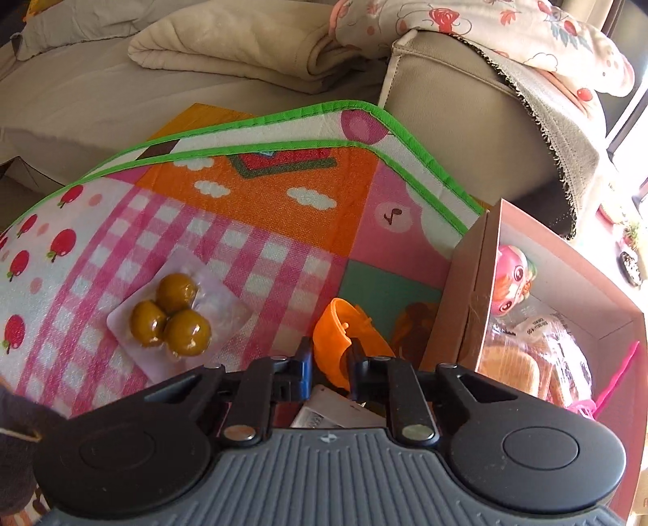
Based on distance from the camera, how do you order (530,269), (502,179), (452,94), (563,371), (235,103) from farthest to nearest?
(235,103) → (502,179) → (452,94) → (530,269) → (563,371)

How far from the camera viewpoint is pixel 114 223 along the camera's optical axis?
0.631ft

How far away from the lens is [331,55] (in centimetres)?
40.2

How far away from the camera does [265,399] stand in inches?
2.69

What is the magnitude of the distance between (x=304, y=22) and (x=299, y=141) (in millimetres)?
324

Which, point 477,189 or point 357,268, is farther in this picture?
point 477,189

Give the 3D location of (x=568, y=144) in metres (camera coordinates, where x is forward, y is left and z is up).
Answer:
(0.177, -0.202, 0.107)

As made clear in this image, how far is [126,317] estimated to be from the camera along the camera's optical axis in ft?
0.531

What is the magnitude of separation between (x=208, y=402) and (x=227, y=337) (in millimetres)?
111

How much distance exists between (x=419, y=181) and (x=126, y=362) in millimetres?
277

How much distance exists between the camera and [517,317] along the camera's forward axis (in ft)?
0.661

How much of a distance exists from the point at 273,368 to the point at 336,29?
16.55 inches

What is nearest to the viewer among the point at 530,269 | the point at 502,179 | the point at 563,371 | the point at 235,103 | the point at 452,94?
the point at 563,371

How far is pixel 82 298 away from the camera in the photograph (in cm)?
16.0

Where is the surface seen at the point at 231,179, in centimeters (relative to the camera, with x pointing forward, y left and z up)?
(23.5, 8.1, 7.7)

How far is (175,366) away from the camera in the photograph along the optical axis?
0.513 feet

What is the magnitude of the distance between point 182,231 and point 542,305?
297 millimetres

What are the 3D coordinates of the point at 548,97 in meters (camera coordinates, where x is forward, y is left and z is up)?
(0.190, -0.205, 0.163)

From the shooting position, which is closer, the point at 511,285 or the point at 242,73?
the point at 511,285

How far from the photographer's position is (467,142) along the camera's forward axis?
9.53 inches

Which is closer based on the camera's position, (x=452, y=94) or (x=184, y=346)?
(x=184, y=346)

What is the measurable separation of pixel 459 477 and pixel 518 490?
1.3 cm

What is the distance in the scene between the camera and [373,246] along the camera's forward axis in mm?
223
